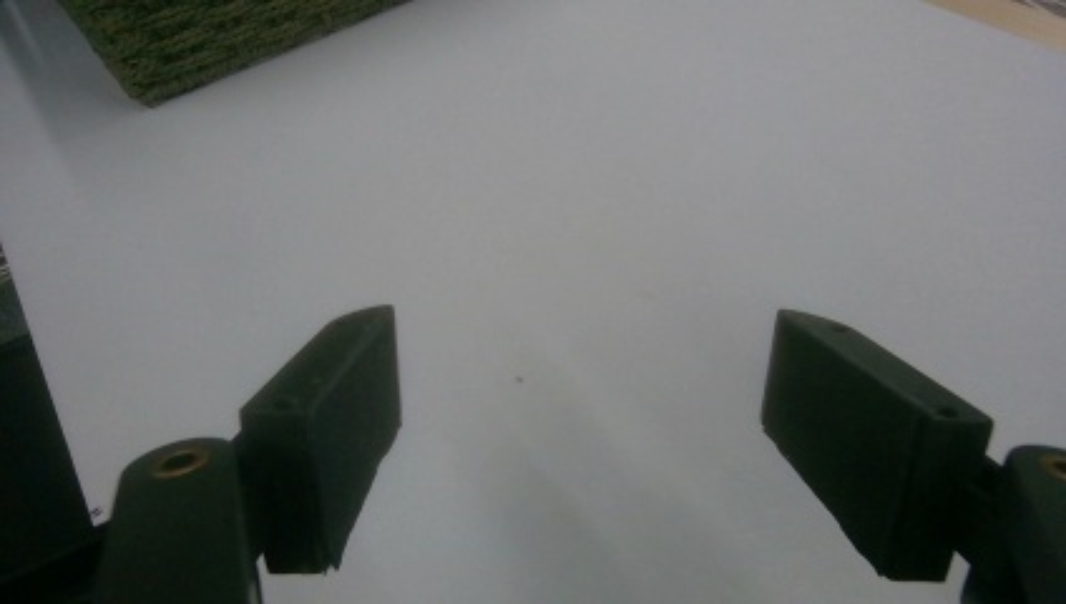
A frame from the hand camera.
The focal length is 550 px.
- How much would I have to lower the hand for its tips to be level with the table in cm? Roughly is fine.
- 8 cm.
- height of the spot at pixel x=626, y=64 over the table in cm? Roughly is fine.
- 0 cm.
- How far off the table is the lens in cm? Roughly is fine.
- 18 cm.
